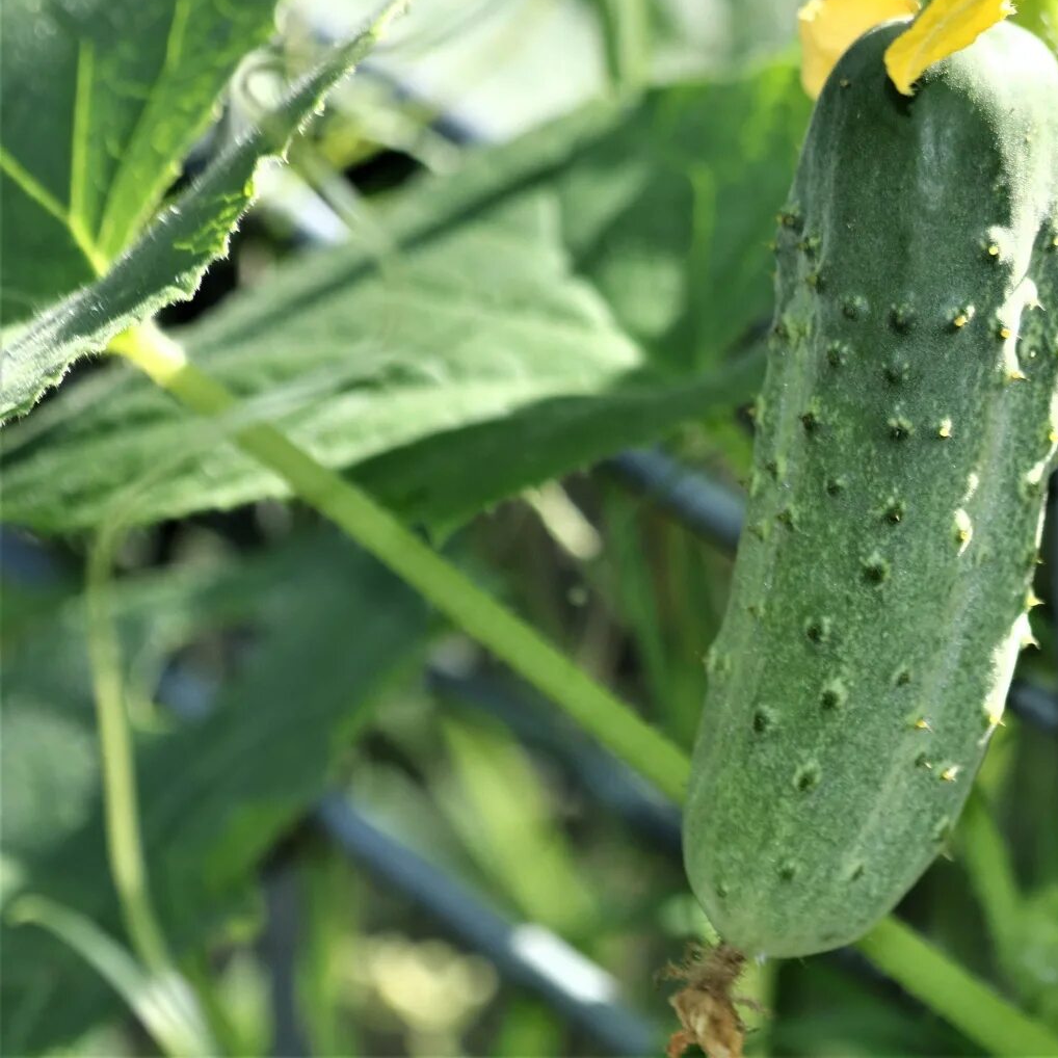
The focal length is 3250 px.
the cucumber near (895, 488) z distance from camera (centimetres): 36.8
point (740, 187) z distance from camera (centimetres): 53.0
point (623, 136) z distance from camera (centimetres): 54.1
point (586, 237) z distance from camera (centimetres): 52.3
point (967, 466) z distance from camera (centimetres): 36.9
